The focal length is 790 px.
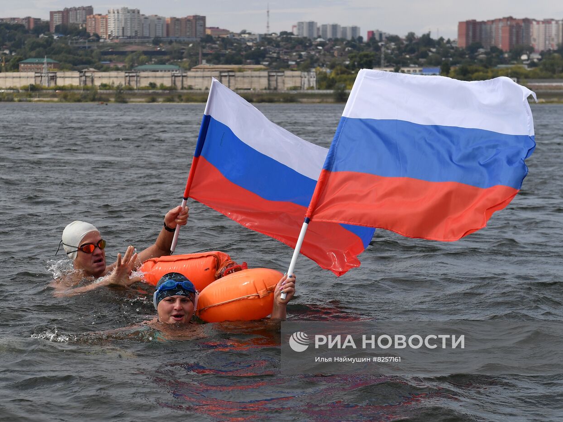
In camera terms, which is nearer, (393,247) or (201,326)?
(201,326)

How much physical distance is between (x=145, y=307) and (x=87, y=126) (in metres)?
51.3

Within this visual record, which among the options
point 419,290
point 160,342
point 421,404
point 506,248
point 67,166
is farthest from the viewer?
point 67,166

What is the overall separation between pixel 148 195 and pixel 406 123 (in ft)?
44.0

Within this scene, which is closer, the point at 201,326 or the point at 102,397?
the point at 102,397

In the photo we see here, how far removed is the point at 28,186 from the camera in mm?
20323

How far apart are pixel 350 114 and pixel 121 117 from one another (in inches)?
2904

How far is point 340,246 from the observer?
794cm

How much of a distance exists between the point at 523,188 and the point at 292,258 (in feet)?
58.1

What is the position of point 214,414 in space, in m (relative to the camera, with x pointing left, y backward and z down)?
(0.49, -5.81, 1.49)

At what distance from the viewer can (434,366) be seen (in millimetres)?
6900

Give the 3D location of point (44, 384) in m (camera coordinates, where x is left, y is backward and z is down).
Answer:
(1.90, -6.37, 1.40)

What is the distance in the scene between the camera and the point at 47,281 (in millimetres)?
10029

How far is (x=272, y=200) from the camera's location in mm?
8508

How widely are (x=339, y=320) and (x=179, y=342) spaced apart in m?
1.90

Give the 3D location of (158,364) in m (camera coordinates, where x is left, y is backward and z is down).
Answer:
(1.07, -6.87, 1.33)

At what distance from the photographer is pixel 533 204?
757 inches

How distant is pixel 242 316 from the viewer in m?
7.50

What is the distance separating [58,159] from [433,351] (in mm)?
23454

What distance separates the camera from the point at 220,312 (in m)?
7.55

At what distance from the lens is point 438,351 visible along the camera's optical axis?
7333 mm

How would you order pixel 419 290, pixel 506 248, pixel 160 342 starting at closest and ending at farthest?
1. pixel 160 342
2. pixel 419 290
3. pixel 506 248

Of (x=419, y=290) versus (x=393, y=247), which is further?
(x=393, y=247)
